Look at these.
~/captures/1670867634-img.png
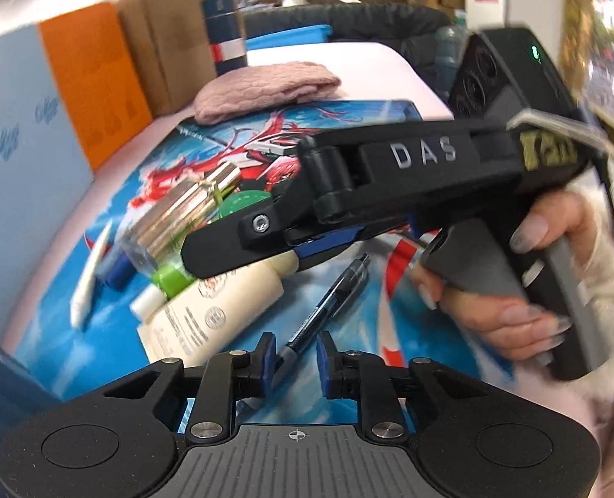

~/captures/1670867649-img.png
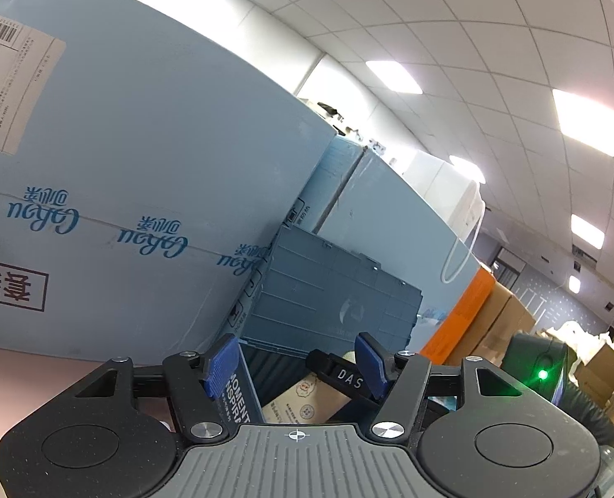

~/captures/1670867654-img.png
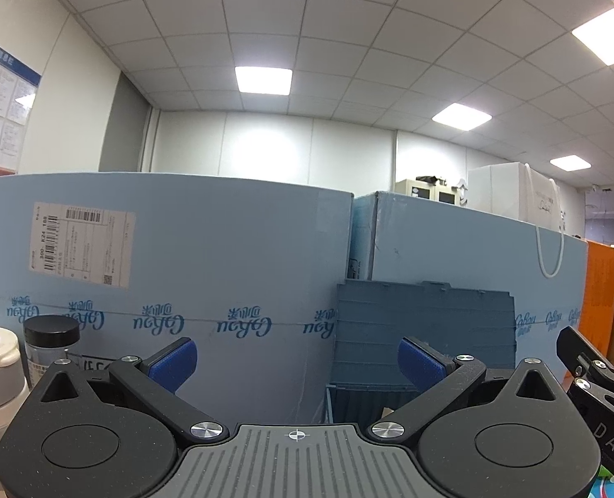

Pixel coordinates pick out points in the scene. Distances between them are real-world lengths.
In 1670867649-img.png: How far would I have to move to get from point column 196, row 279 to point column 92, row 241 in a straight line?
9.4 cm
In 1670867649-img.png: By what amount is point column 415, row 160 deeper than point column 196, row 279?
22.4 cm
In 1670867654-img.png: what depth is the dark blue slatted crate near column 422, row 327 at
27.7 cm
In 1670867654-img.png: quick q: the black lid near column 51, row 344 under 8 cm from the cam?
No
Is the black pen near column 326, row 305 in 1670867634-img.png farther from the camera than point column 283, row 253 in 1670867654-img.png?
No
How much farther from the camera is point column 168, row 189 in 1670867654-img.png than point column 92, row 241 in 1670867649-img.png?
9.2 cm
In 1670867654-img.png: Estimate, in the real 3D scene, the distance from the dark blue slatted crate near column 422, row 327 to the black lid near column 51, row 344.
33.3 cm
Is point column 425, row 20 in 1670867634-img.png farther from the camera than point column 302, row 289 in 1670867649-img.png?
Yes
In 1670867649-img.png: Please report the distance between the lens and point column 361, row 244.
29.8 cm
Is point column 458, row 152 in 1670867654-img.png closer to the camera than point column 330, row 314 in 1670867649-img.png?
No
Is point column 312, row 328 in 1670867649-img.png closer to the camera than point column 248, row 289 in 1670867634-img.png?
No
